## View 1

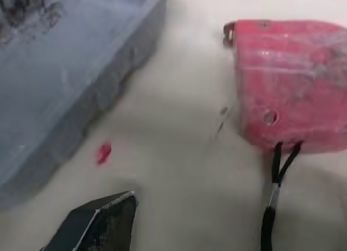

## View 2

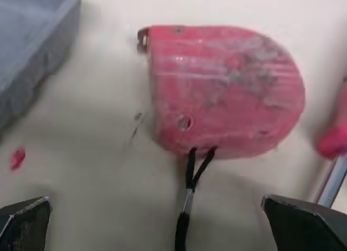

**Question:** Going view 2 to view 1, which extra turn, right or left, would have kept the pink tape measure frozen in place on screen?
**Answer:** right

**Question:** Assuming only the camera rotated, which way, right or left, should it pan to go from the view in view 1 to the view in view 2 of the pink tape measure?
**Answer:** right

